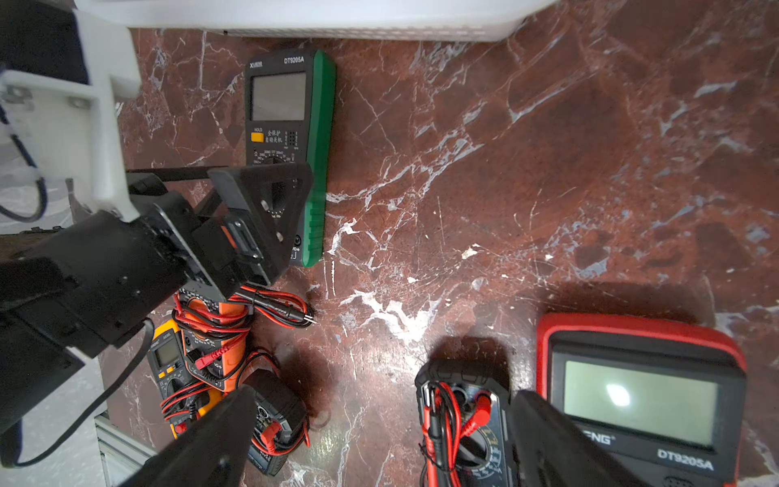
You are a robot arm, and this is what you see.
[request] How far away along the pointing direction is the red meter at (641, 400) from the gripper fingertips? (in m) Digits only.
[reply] 0.034
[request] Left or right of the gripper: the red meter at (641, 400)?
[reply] right
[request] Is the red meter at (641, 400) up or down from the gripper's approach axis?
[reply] down
